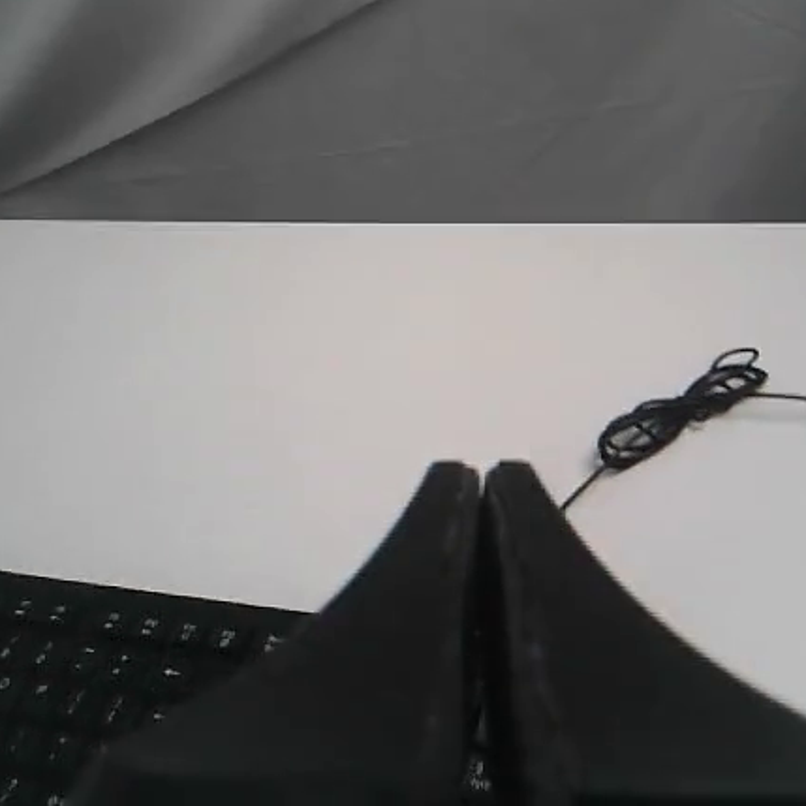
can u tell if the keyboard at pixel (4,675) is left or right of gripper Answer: left
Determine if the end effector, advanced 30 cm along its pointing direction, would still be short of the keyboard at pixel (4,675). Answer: no
